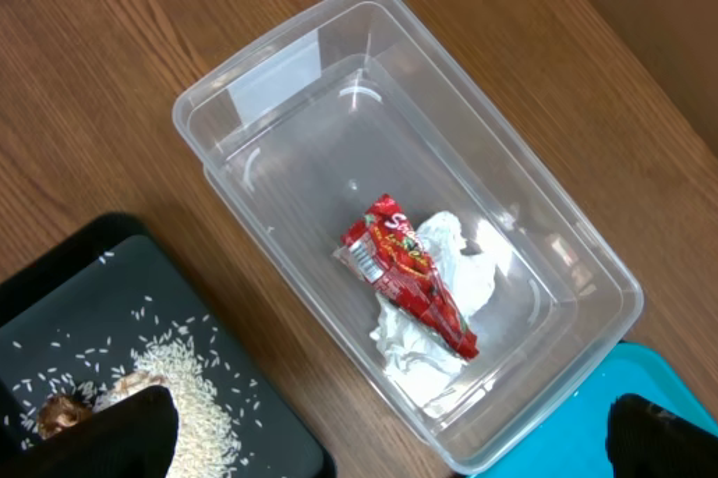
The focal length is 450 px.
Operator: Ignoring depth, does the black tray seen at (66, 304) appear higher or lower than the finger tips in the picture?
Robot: higher
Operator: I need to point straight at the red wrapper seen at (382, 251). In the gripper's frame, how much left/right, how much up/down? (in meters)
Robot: 0.009 meters to the left, 0.076 meters down
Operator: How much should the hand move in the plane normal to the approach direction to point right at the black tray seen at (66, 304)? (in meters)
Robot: 0.263 meters to the left, 0.122 meters down
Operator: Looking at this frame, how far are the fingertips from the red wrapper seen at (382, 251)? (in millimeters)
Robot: 245 millimeters
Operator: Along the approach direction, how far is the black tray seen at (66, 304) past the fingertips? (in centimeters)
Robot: 23.1 centimeters
